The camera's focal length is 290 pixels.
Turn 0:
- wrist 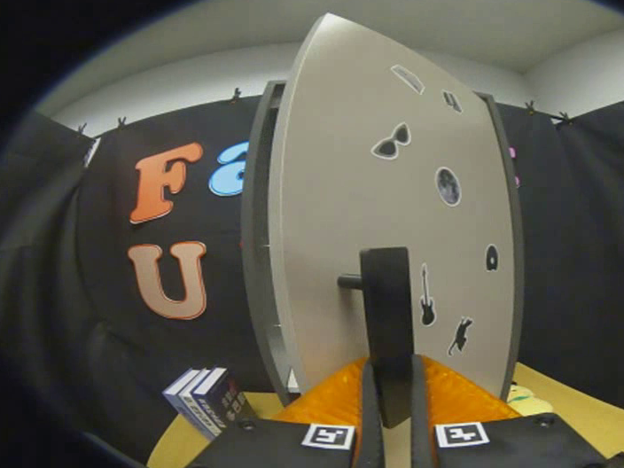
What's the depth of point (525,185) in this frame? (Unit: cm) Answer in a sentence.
The camera's distance to point (525,185) comes out to 88.2 cm.

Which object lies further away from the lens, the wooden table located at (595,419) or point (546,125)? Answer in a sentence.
Of the wooden table located at (595,419) and point (546,125), the one sitting further away is point (546,125).

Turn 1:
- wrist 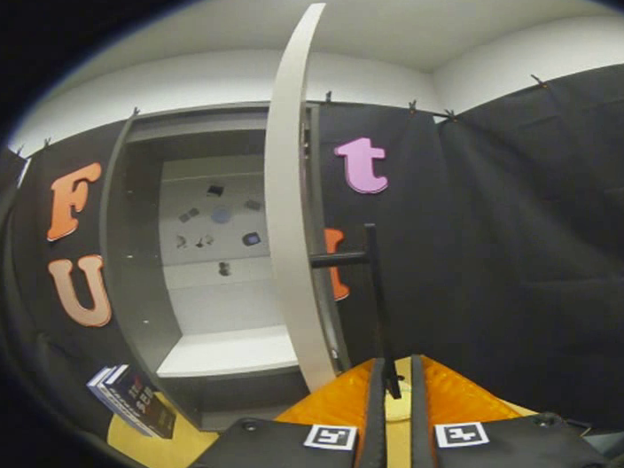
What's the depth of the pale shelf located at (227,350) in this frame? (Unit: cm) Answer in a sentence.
The pale shelf located at (227,350) appears at a camera distance of 59.5 cm.

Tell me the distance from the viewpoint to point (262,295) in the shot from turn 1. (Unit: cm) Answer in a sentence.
Point (262,295) in the shot from turn 1 appears at a camera distance of 76.4 cm.

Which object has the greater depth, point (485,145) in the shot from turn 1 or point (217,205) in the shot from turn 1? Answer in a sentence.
Checking point (485,145) in the shot from turn 1 against point (217,205) in the shot from turn 1, the farther from the camera turns out to be point (485,145) in the shot from turn 1.

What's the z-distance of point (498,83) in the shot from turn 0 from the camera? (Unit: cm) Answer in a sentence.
From the lens, point (498,83) in the shot from turn 0 is about 209.4 cm away.

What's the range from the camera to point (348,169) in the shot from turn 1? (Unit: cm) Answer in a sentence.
The image puts point (348,169) in the shot from turn 1 at a depth of 108.9 cm.

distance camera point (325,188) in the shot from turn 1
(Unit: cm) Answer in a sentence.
Relative to the camera, point (325,188) in the shot from turn 1 sits at a depth of 105.9 cm.

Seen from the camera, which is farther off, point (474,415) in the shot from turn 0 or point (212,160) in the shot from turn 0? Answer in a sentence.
Looking at point (474,415) in the shot from turn 0 and point (212,160) in the shot from turn 0, the one further back is point (212,160) in the shot from turn 0.

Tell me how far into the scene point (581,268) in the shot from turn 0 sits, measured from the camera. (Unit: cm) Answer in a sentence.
The distance between the lens and point (581,268) in the shot from turn 0 is 77.9 cm.

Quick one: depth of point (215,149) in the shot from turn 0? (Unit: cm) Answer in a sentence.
The camera's distance to point (215,149) in the shot from turn 0 comes out to 96.3 cm.

